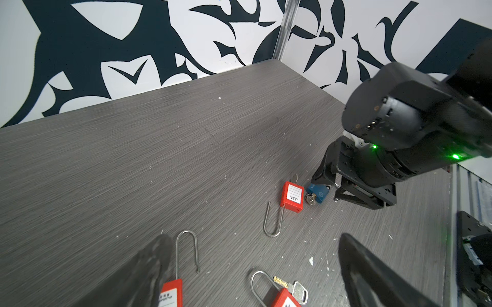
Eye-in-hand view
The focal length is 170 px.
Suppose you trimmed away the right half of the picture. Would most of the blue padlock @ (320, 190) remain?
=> no
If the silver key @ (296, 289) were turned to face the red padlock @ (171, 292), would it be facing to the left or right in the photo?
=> left
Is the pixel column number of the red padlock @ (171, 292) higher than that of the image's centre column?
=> no
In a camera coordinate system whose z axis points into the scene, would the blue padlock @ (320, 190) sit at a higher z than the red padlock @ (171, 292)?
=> yes
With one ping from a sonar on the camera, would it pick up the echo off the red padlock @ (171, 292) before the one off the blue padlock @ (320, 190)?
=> yes
